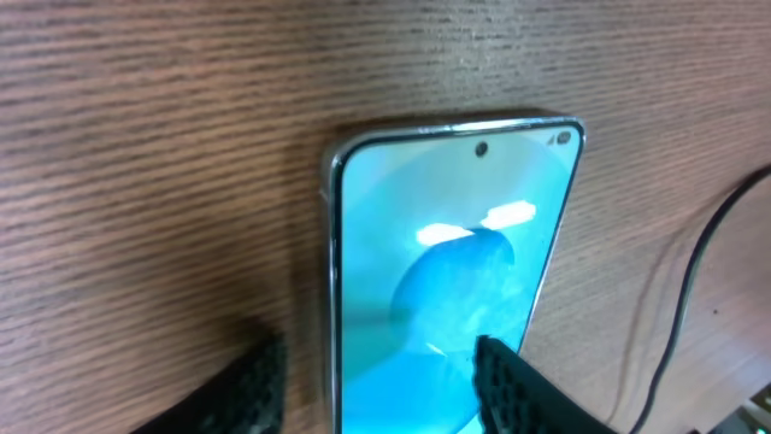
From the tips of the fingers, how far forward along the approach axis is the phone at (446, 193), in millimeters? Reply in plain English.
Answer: For the fingertips to be even with the phone at (446, 193), the arm must advance 11 millimeters.
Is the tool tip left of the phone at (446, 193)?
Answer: yes
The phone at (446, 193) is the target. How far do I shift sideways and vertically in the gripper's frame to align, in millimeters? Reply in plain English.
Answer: The sideways and vertical offset from the gripper's axis to the phone at (446, 193) is 15 millimeters right and 38 millimeters up.
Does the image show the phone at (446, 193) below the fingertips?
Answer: No.
